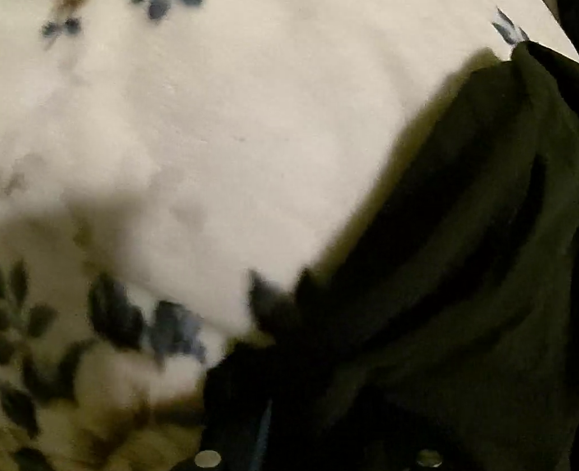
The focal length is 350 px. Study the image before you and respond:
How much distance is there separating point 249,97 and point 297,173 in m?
0.029

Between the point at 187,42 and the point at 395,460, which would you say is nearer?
the point at 395,460

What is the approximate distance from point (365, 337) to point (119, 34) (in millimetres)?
128

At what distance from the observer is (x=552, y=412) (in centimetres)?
11.1

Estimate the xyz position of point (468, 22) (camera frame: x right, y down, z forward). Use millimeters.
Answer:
(95, -127, 149)

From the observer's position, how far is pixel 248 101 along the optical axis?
0.338ft

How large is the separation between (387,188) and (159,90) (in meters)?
0.082

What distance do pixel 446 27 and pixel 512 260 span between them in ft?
0.398

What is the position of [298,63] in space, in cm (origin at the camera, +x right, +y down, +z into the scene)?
(0.2, -6.1, 11.0)

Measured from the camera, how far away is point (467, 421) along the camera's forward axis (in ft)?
0.344

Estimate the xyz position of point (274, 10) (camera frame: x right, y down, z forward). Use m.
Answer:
(-0.007, -0.086, 0.109)

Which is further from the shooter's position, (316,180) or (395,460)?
(316,180)

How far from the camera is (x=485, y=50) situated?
0.151 metres

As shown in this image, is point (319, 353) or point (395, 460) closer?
point (395, 460)

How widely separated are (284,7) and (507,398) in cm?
18.0

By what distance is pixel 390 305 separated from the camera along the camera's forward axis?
0.336 ft

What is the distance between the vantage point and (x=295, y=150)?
107 mm

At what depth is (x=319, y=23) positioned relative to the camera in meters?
0.115

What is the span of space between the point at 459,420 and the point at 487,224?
2.98 inches

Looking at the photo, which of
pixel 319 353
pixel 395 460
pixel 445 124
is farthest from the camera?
pixel 445 124

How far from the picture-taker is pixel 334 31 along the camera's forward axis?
11.7 centimetres

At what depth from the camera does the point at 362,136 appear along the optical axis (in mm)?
115

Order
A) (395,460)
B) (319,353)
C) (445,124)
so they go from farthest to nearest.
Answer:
(445,124), (319,353), (395,460)
